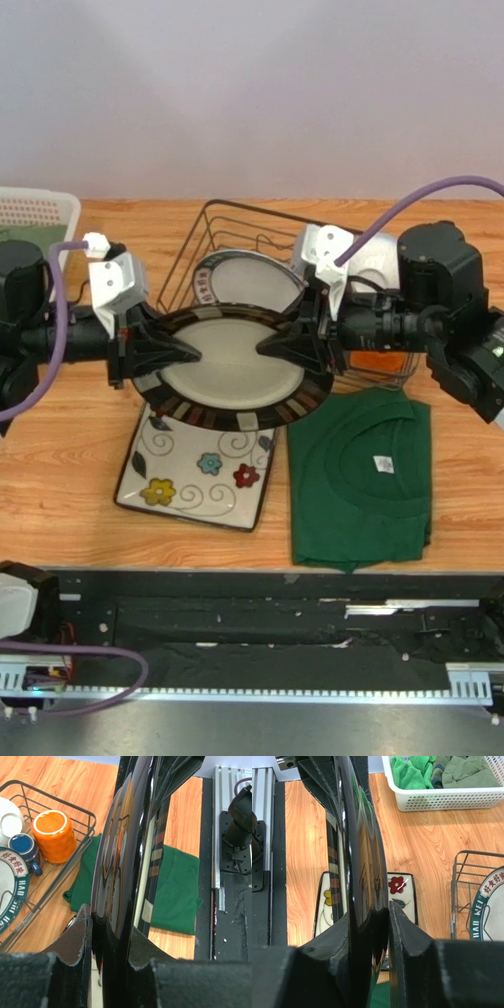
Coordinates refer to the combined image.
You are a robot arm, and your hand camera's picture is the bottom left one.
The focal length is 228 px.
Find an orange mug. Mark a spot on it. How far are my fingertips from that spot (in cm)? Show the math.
Where the fingertips would meet: at (105, 913), depth ≈ 14.9 cm
Orange mug: at (54, 834), depth ≈ 45.5 cm
Forward = object depth - fingertip depth = 45.5 - 14.9 = 30.6 cm
Right of the fingertips ≈ -10.6 cm
Down from the fingertips ≈ -11.8 cm
Straight-line distance = sqrt(forward^2 + right^2 + down^2) = sqrt(30.6^2 + (-10.6)^2 + (-11.8)^2) = 34.5 cm
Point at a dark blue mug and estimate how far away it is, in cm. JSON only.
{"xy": [24, 850], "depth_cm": 45.2}
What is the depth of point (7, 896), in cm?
44.5
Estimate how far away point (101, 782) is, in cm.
69.9
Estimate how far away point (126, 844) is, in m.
0.091
